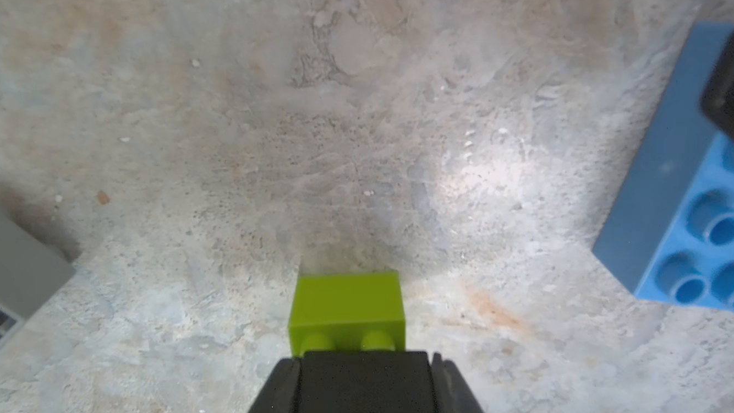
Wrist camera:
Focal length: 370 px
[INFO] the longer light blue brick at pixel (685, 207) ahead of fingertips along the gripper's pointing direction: 0.8 centimeters
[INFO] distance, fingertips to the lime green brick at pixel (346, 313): 1.6 centimeters
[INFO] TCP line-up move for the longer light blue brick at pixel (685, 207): 7.1 centimeters to the right and 4.3 centimeters up
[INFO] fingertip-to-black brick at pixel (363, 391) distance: 1.8 centimeters
